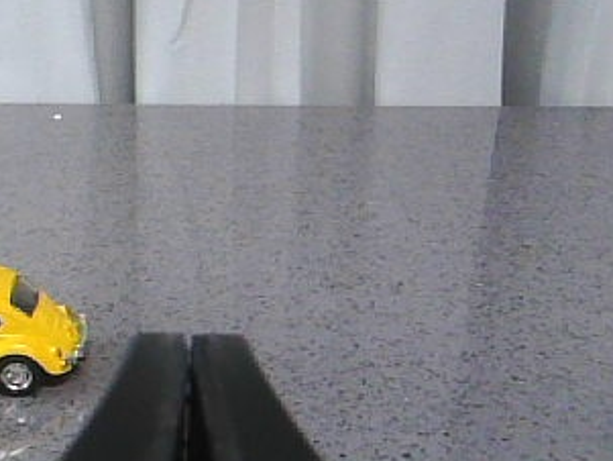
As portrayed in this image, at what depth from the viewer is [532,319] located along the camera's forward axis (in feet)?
1.486

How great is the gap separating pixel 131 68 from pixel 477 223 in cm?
32.5

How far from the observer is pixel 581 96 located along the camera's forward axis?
2.610 ft

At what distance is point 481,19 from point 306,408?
45.6 cm

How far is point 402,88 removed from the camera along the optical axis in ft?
2.517

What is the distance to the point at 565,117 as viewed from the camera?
77.6 centimetres

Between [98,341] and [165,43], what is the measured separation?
37.5 centimetres

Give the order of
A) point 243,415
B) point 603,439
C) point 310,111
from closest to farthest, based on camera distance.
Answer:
point 243,415
point 603,439
point 310,111

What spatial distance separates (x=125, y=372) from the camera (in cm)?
10.1

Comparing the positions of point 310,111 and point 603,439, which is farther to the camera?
point 310,111

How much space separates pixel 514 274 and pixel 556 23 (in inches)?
13.27

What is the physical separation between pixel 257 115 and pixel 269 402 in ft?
2.132

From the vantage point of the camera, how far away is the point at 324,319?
0.439 m

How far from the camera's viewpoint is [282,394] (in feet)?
1.251

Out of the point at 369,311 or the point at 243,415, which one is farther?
the point at 369,311

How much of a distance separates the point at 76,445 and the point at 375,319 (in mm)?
360

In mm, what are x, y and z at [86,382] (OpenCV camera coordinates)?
(-84, 58, 380)

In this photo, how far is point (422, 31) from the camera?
751 mm

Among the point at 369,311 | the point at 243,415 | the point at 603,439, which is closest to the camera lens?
the point at 243,415

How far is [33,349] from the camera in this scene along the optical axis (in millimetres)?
361

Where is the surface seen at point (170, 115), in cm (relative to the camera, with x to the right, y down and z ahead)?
(-10.0, -8.5, 72.9)

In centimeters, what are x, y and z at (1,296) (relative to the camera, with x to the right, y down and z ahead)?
(-11.3, 2.5, 36.4)
